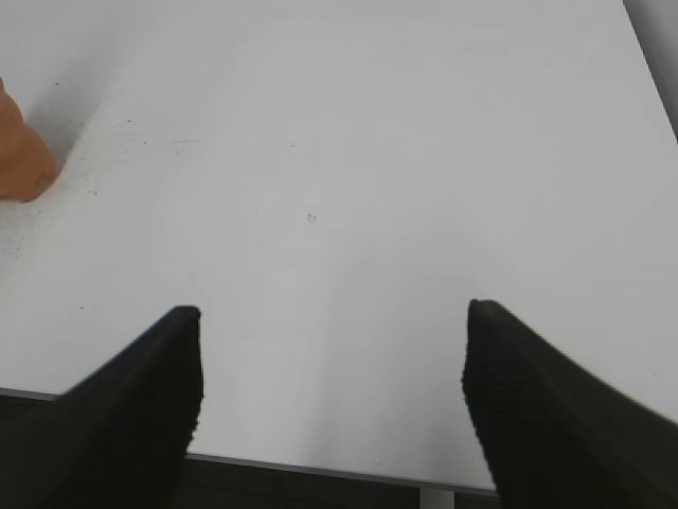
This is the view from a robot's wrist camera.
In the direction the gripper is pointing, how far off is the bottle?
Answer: 29.3 cm
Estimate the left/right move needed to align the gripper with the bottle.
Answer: Left by 23.0 cm
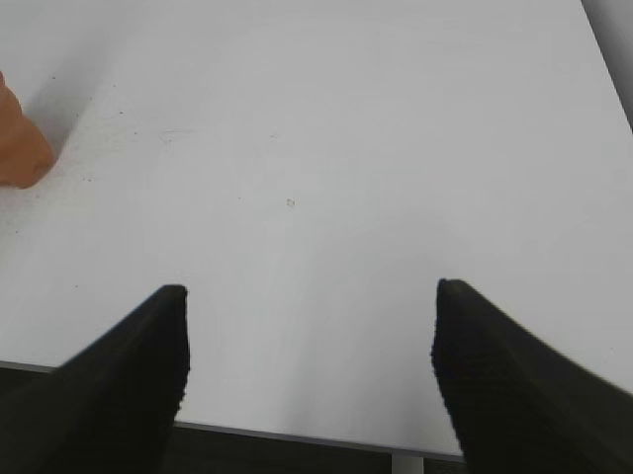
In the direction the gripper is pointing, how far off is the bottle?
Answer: 29.3 cm
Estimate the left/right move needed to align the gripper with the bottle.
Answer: Left by 23.0 cm
